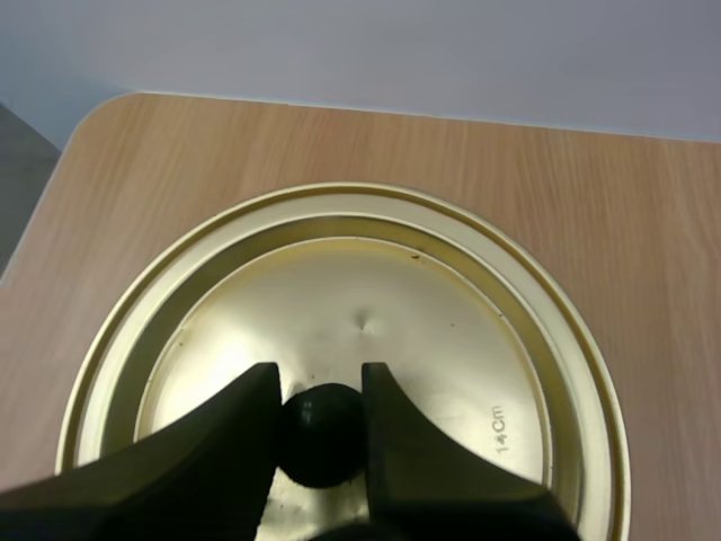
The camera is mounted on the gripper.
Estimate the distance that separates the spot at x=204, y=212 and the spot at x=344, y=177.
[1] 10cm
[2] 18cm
1
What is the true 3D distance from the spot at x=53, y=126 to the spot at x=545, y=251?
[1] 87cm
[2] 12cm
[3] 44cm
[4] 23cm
3
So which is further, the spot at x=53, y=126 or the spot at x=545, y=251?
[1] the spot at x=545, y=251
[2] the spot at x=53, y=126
2
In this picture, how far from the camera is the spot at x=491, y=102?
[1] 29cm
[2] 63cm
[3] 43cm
1
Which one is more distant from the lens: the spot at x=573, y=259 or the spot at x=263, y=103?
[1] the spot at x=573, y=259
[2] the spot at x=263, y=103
2
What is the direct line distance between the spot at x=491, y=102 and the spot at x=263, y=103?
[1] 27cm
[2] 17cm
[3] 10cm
2
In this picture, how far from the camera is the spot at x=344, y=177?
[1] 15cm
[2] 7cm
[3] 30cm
3
